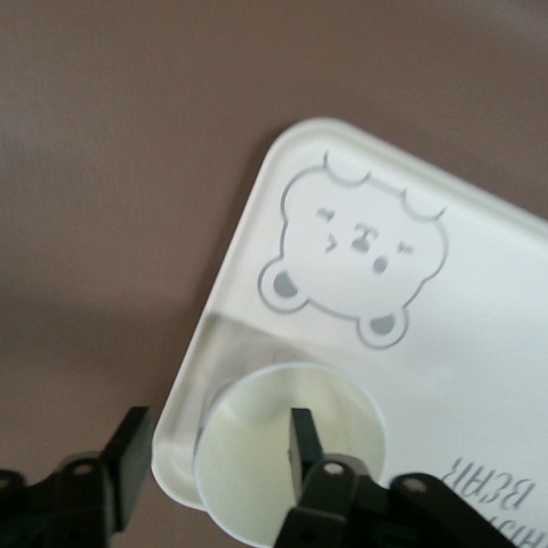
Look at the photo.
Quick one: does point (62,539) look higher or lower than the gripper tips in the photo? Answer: lower
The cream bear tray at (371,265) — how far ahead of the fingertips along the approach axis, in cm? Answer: about 9 cm
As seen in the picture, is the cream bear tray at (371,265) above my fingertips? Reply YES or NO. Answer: YES
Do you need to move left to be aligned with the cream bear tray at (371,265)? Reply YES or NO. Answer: NO
